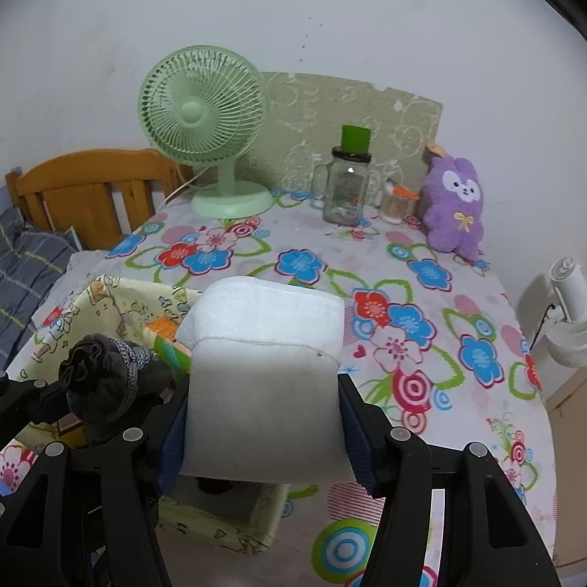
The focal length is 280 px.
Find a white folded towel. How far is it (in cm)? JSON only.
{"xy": [264, 361], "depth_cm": 10.2}
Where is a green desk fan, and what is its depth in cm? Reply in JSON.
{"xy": [205, 122], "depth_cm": 33.3}
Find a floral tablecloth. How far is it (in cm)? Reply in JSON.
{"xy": [404, 316], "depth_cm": 32.2}
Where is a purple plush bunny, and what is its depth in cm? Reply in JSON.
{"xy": [456, 203], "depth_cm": 39.9}
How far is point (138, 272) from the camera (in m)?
0.376
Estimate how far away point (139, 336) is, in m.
0.248
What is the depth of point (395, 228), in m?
0.493
